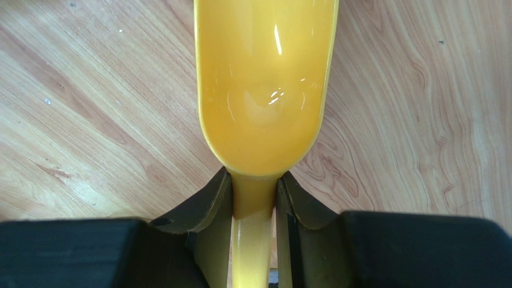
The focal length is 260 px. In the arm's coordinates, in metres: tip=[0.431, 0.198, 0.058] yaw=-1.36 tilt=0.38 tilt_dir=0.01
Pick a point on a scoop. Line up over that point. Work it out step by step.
Scoop: pixel (264, 90)
Going straight down, the gripper lands at: (251, 172)
Error right in the picture ≈ 0.007 m
Error up in the picture ≈ 0.051 m
Picture right, in the arm's axes = (cos(yaw), sin(yaw)) = (cos(-1.36), sin(-1.36)) = (0.209, -0.978)
Picture up, in the arm's axes = (-sin(yaw), cos(yaw)) = (0.978, 0.209)
Move = error right · picture right + error up · picture up = 0.007 · (0.209, -0.978) + 0.051 · (0.978, 0.209) = (0.051, 0.004) m
New position = tip + move = (0.431, 0.198) + (0.051, 0.004) = (0.482, 0.202) m
Length of the move = √(0.051² + 0.004²) = 0.051 m
Lined up already (within 0.02 m)? 0.051 ≥ 0.02, so no
